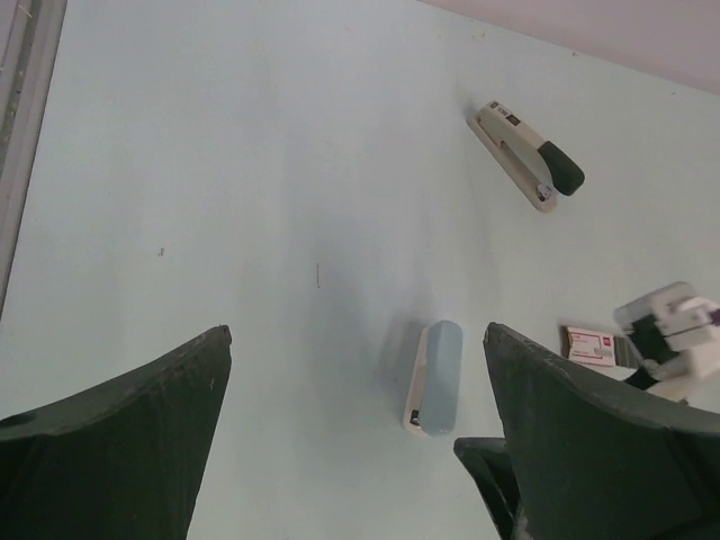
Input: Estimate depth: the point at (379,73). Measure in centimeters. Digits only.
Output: 51.5
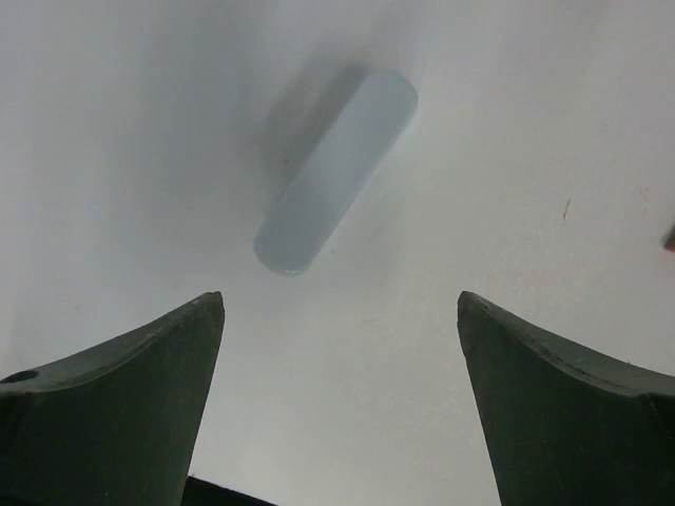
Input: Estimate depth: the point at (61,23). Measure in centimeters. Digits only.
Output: 22.6
